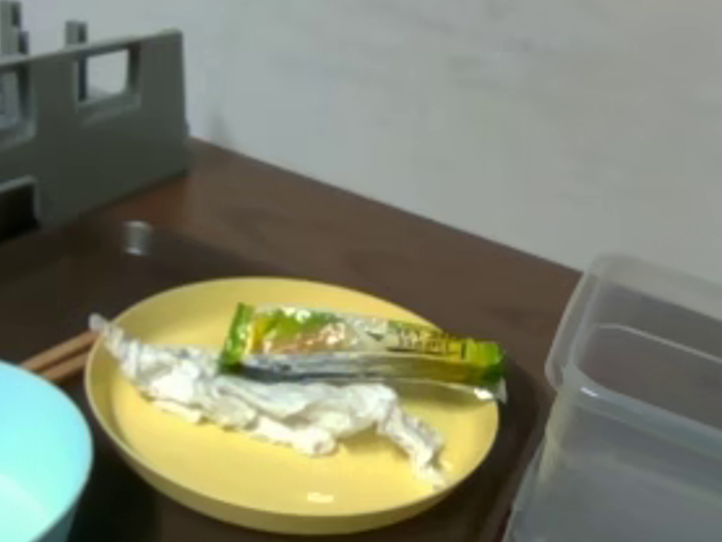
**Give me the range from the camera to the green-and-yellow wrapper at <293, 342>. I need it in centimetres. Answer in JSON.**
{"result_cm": 39.0}

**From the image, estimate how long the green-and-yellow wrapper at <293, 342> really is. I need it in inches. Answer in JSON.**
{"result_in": 5.1}

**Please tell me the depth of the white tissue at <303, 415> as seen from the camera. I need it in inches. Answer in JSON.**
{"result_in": 15.3}

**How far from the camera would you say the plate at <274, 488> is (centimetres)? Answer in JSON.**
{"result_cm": 34.8}

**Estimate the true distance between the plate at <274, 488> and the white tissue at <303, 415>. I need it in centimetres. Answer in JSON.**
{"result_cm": 4.9}

